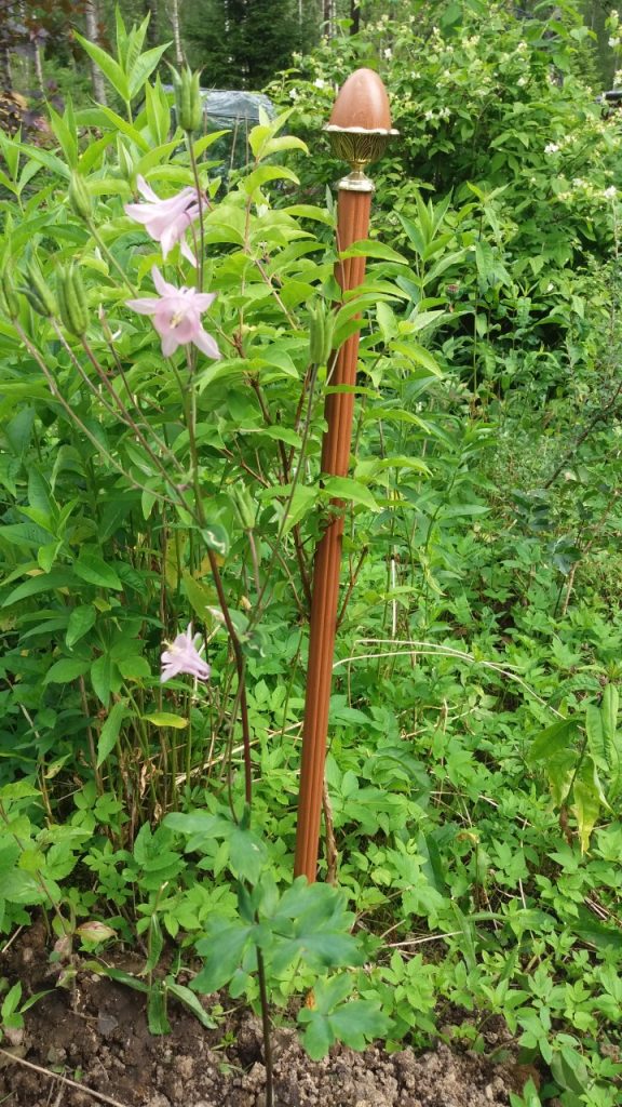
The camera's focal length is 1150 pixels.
> how far away is the pink columbine flower near (177, 316) from the camera in this shot
Report lengths in millimetres. Just the number.
499
> Give the depth of the green seed pod near (72, 301) relative to the camera. Report lengths in millimetres. Just the number.
505
> What distance separates pixel (364, 123) from the camera (millimetres)? Just the number.
620
> What's the depth to pixel (349, 201) (millimetres)? Just the number.
632
> Distance from camera to pixel (322, 637): does it exceed 1000 mm?
nope
> I'd like to know the distance between the pink columbine flower near (177, 316) and the green seed pod near (72, 301). Report lengths in millimetres. Just the number.
48
> Roughly how far is pixel (322, 637) from pixel (1, 842) in the actual scene (millimetres)? Just the number.
236
> Compute the depth of pixel (1, 842) in camera coordinates. Report lengths in millimetres. Just the number.
711
